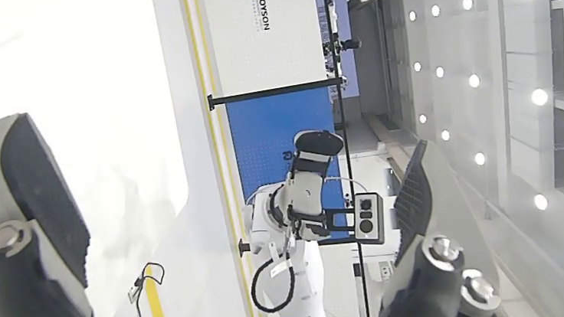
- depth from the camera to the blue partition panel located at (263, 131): 326 centimeters
